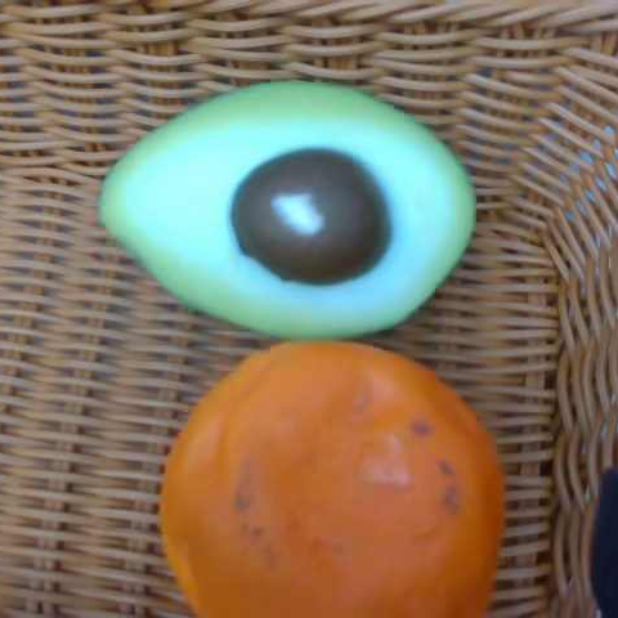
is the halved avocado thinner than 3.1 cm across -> no
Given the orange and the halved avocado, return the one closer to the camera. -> The orange sits closer.
